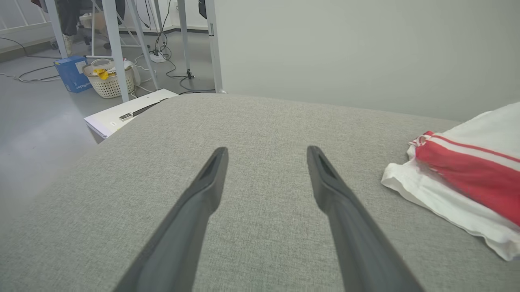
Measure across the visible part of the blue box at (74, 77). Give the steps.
True span ≈ 19.2 cm
Edge pixels: (69, 57), (78, 91)
Span in pixels = √((78 - 69)² + (91 - 57)²) = 35 px
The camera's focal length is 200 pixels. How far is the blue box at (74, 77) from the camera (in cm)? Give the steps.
Distance from the camera = focal length × true span / span in pixels = 200 × 19.2 / 35 = 109.7 cm
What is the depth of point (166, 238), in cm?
6.1
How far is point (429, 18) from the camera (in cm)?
41.2
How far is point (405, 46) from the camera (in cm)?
45.5
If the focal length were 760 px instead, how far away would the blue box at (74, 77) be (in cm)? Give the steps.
Distance from the camera = focal length × true span / span in pixels = 760 × 19.2 / 35 = 416.9 cm
